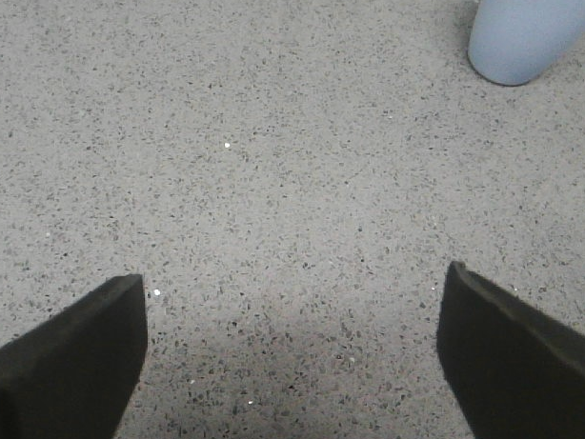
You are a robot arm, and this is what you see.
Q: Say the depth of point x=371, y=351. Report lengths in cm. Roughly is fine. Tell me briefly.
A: The distance between the lens and point x=371, y=351 is 25 cm.
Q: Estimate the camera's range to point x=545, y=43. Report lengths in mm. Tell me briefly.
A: Relative to the camera, point x=545, y=43 sits at a depth of 295 mm.
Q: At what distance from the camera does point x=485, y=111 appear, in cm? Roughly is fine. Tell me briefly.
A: Along the camera's viewing axis, point x=485, y=111 is 33 cm out.
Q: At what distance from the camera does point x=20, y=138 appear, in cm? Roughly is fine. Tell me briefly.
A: From the lens, point x=20, y=138 is about 29 cm away.
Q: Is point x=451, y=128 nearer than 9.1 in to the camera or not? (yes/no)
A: no
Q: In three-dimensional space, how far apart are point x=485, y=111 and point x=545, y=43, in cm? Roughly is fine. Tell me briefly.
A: Taking depth into account, point x=485, y=111 and point x=545, y=43 are 6 cm apart.
